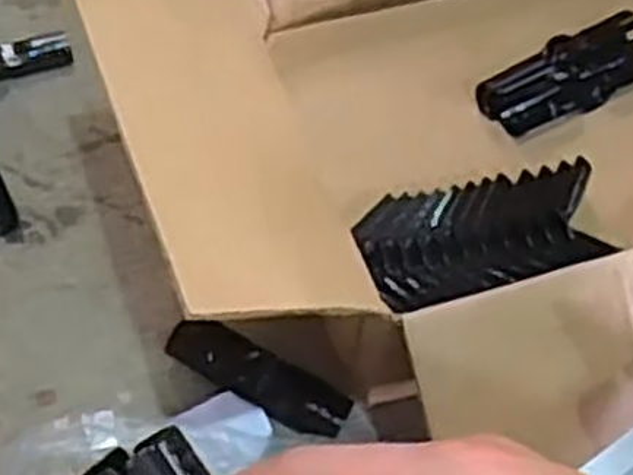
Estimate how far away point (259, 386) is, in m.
0.721
